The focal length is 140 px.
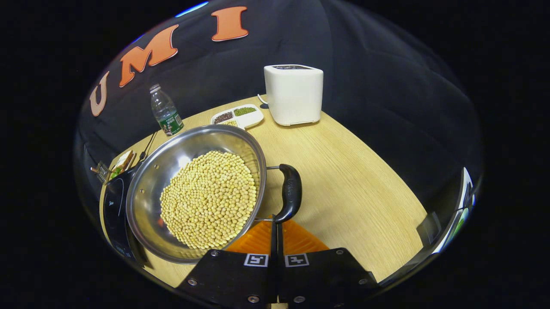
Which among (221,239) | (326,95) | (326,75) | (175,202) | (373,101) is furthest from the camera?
(326,95)

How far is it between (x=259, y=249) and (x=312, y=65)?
32.24 inches

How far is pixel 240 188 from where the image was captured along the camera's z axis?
0.679ft

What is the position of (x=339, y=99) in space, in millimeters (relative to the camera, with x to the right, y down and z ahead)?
(361, -370, 639)

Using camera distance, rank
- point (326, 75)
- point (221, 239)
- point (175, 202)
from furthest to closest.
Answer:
point (326, 75) > point (175, 202) > point (221, 239)

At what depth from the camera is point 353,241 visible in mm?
133

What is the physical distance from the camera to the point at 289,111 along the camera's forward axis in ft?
0.967

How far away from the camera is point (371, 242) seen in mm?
122

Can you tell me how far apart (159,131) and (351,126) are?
0.989 meters

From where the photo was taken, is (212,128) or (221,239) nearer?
(221,239)

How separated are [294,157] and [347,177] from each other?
0.108 metres

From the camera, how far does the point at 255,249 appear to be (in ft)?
0.261

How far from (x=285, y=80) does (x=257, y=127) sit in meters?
0.159

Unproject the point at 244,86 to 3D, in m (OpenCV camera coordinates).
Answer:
(-0.144, -0.388, 0.561)

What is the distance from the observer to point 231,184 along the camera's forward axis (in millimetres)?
214

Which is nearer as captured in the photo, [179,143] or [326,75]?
[179,143]

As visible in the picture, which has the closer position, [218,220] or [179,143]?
[218,220]

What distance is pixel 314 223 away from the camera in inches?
6.48

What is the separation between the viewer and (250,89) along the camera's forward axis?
586 mm

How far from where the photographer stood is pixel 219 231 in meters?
0.154

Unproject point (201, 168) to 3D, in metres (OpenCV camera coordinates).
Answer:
(-0.144, 0.023, 0.244)

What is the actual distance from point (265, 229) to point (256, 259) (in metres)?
0.051

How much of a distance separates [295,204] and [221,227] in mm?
116
